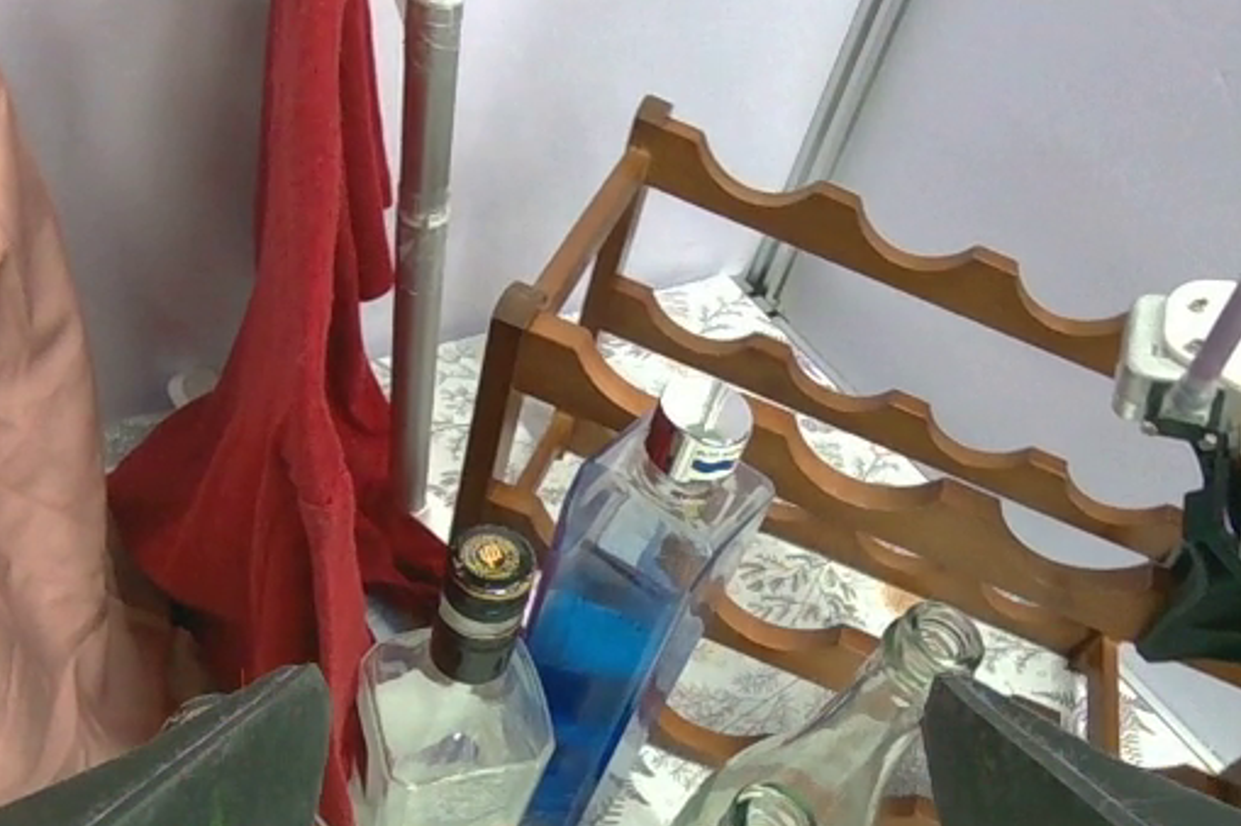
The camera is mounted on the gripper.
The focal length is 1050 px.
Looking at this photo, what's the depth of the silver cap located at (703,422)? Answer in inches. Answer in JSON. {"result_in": 14.1}
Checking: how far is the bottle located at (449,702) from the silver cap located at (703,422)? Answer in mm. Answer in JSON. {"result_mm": 136}
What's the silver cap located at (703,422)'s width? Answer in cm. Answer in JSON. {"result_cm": 3.3}
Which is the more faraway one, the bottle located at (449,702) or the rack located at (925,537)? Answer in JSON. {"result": "rack"}
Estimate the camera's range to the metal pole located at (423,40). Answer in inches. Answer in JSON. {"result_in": 16.1}
